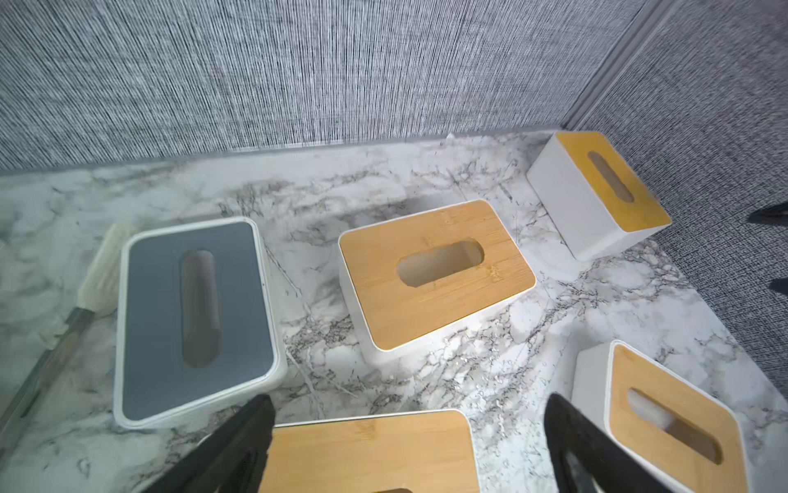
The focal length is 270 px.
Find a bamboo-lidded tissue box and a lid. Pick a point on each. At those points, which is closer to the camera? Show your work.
Bamboo-lidded tissue box: pixel (455, 284), depth ≈ 29.4 cm
Lid: pixel (198, 346), depth ≈ 25.1 cm
Depths: 25.1 < 29.4
Closer to the camera: lid
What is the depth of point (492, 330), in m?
0.388
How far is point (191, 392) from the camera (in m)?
0.233
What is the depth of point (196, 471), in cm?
6.2
